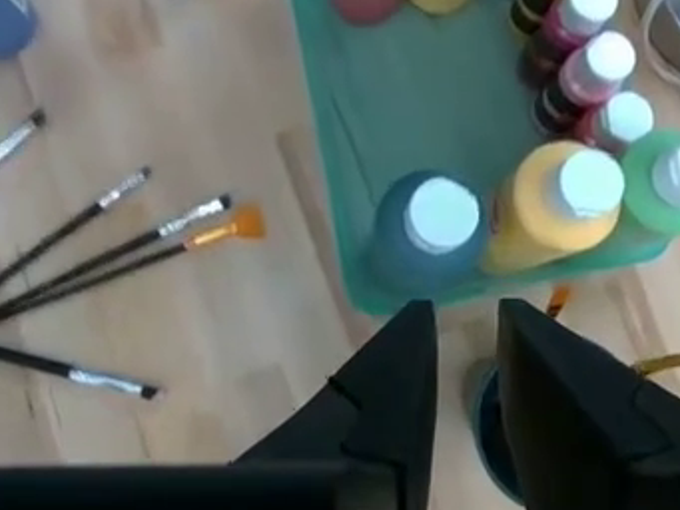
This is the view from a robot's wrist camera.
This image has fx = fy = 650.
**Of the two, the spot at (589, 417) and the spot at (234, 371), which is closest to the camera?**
For the spot at (589, 417) versus the spot at (234, 371), closer to the camera is the spot at (589, 417).

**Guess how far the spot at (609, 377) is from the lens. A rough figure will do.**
The spot at (609, 377) has a depth from the camera of 7 centimeters.

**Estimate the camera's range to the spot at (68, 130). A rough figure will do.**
The scene depth at the spot at (68, 130) is 42 centimeters.

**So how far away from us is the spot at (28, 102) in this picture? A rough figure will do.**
From the lens, the spot at (28, 102) is about 42 centimeters away.

